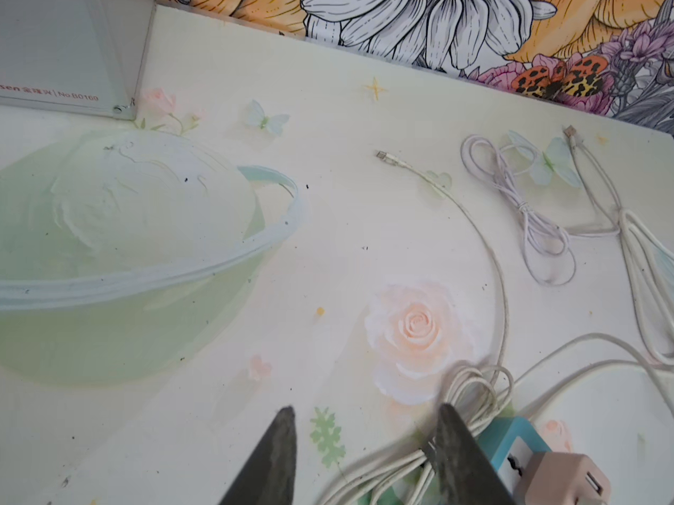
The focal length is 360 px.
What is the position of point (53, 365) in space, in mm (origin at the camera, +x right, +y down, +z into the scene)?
(-173, 64, 244)

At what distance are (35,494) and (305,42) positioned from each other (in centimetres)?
43.0

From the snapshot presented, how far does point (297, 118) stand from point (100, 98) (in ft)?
0.54

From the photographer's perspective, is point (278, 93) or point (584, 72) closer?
point (278, 93)

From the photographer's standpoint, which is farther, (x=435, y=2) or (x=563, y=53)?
(x=563, y=53)

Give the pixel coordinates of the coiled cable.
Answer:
(472,380)

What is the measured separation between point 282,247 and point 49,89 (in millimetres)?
203

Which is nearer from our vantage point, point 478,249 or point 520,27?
point 478,249

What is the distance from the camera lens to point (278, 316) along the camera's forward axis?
0.29 meters

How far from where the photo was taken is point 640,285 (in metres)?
0.41

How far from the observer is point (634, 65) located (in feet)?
1.60

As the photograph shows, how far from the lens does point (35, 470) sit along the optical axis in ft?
0.73

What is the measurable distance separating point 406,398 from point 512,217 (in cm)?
23.7

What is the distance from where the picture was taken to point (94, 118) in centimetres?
31.3

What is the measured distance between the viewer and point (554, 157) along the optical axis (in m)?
0.46

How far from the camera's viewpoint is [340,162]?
365 millimetres

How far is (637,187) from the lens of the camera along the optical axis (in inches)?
19.22

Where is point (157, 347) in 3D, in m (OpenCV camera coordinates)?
(-0.120, 0.059, 0.261)
